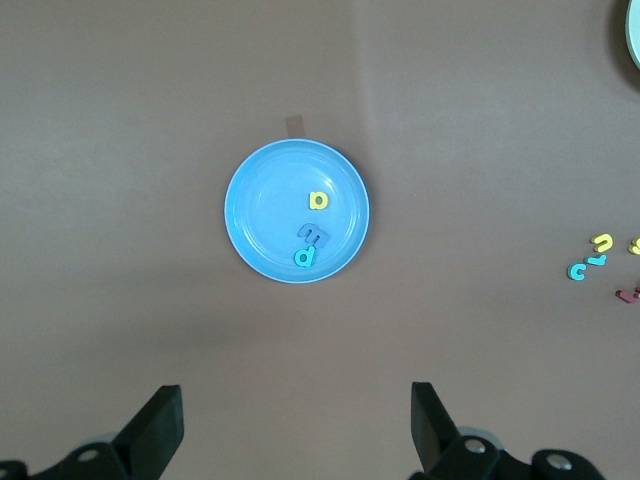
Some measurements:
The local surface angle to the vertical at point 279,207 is 88 deg.
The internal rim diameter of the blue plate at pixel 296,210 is 0.185 metres.
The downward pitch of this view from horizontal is 82 deg.
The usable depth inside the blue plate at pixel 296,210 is 0.018 metres.
